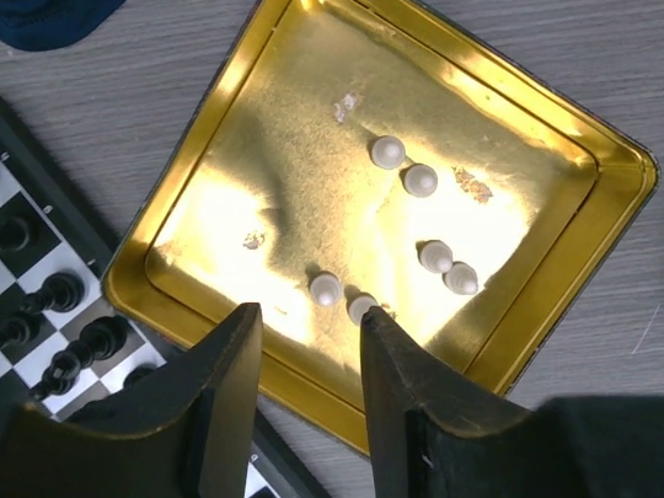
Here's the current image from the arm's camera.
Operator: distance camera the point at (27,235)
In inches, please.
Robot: 9.7 inches
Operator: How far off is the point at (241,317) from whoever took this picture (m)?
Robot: 0.128 meters
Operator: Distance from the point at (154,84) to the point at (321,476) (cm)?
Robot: 21.9 centimeters
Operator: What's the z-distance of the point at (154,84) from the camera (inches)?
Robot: 10.1 inches
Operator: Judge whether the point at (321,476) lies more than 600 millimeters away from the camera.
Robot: No
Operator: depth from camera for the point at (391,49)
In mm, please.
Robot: 250 millimeters
